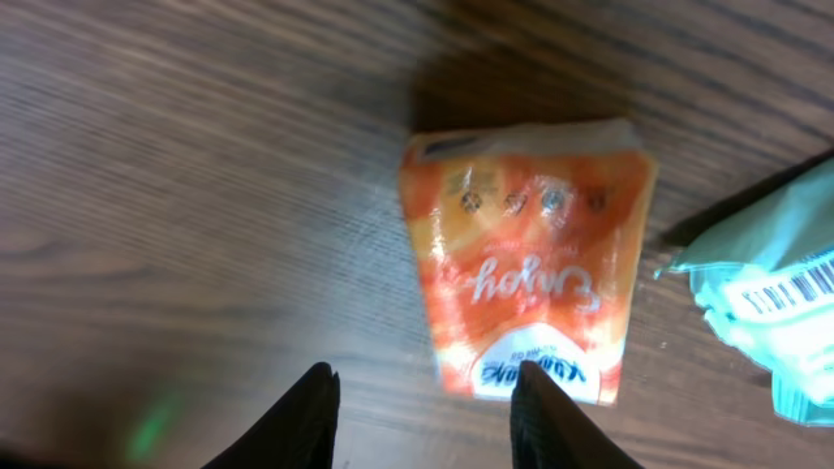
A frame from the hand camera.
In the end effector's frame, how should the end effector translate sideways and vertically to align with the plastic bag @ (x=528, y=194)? Right by 0.023 metres, up by 0.041 metres
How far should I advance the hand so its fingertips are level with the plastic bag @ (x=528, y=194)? 0.011 metres
